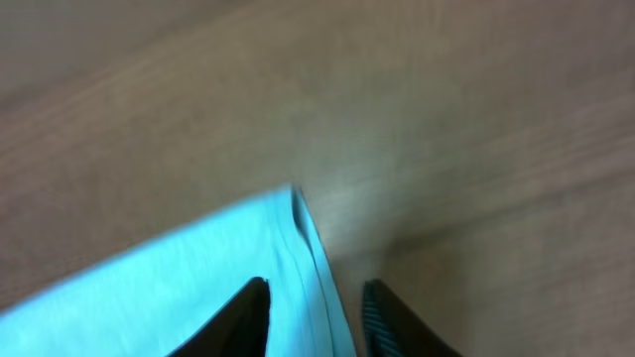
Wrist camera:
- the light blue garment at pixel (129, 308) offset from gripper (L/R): Left: 0.104 m
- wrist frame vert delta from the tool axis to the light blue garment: Down: 0.070 m
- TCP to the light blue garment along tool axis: 0.059 m
